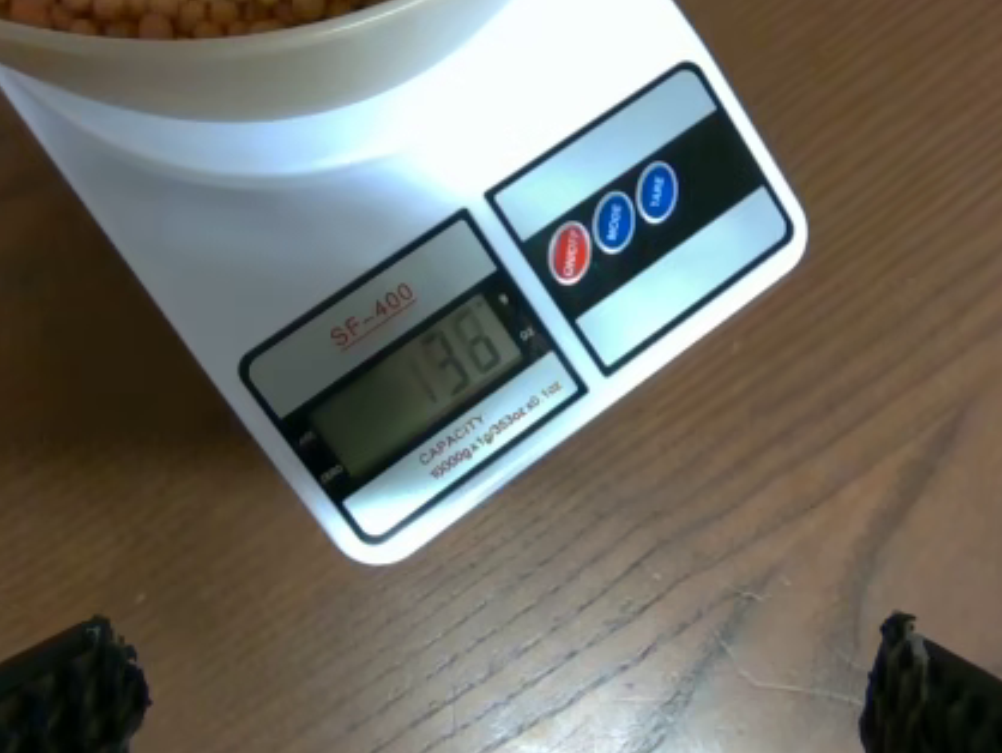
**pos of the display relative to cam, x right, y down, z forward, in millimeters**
(-19, -7, 193)

